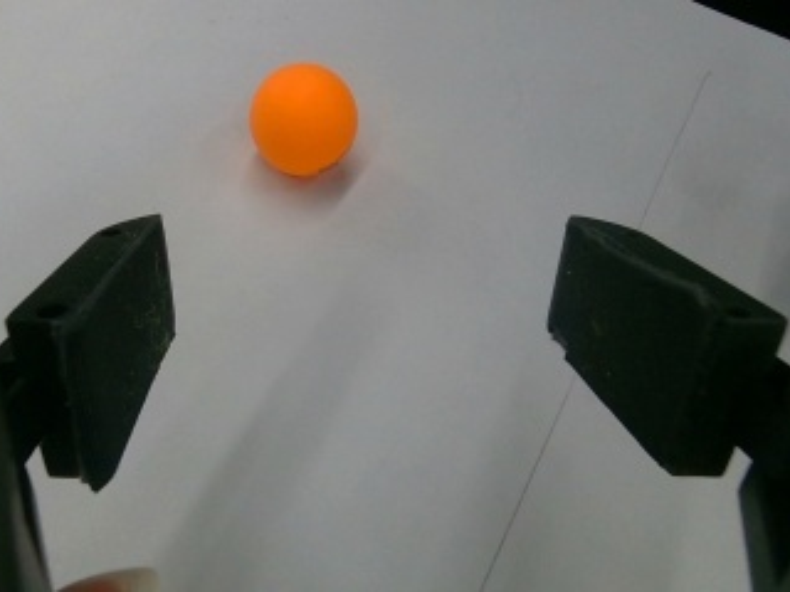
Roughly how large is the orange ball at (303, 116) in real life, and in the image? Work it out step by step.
Real size: about 3.8 cm
Edges: (303, 65), (303, 176)
Size in the image = 176 - 65 = 111 px
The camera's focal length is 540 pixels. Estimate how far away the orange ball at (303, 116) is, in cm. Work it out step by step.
Depth = focal length * real size / size in the image = 540 * 3.8 / 111 = 18.5 cm
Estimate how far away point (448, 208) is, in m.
0.21
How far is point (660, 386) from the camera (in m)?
0.08
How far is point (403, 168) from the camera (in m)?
0.22
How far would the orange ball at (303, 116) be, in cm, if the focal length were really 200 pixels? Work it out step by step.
Depth = focal length * real size / size in the image = 200 * 3.8 / 111 = 6.8 cm
